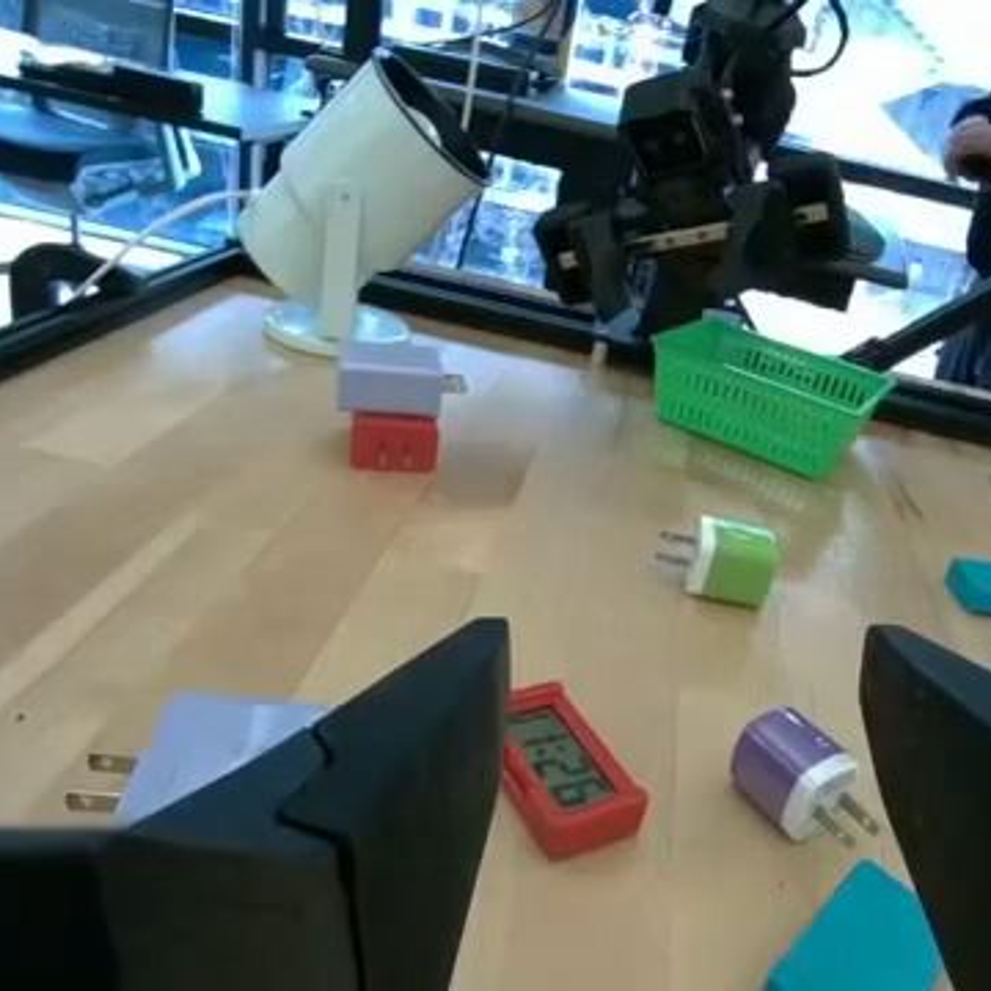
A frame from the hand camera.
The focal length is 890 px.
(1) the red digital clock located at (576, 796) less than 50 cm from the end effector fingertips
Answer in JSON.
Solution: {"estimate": true}
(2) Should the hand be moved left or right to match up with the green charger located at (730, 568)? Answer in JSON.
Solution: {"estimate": "right"}
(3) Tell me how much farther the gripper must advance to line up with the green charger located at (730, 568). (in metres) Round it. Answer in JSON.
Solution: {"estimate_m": 0.29}
